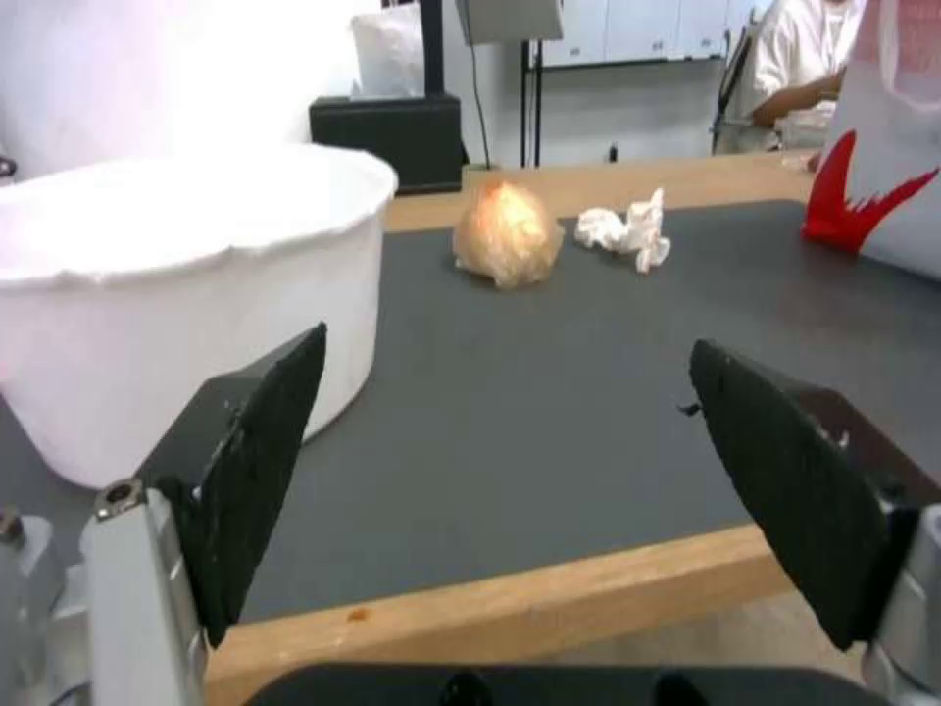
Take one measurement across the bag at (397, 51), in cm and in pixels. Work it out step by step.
Physical size: about 8.5 cm
Opposite edges: (357, 56), (422, 49)
Size in pixels = sqrt((422 - 357)^2 + (56 - 49)^2) = 65 px
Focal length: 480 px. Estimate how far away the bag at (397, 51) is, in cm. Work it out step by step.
Distance = focal length * physical size / size in pixels = 480 * 8.5 / 65 = 62.8 cm
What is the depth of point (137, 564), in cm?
6.5
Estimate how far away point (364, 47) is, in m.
0.608
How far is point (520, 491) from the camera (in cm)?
22.6
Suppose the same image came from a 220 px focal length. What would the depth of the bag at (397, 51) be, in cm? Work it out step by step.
Distance = focal length * physical size / size in pixels = 220 * 8.5 / 65 = 28.8 cm
